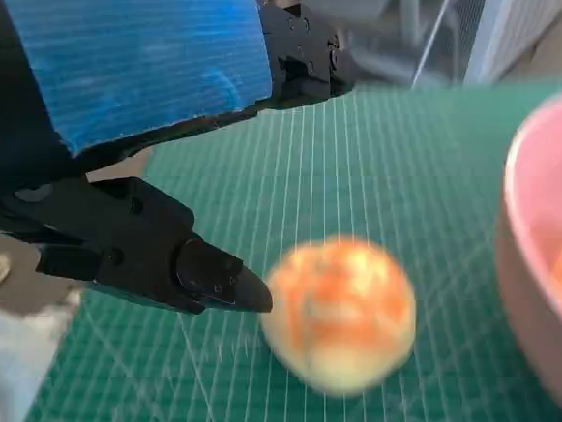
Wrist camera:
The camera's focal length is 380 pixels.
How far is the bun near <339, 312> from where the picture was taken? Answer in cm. 16.8 centimeters
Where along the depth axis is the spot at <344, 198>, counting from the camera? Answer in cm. 28.3 centimeters
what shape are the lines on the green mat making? a grid of squares, plus some diagonals
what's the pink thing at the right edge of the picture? looks like a pink bowl or tub
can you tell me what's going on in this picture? a black gripper with blue tape on it is next to a blurry, round, orange and cream bun-like thing on a green gridded mat, with part of a pink container on the right.
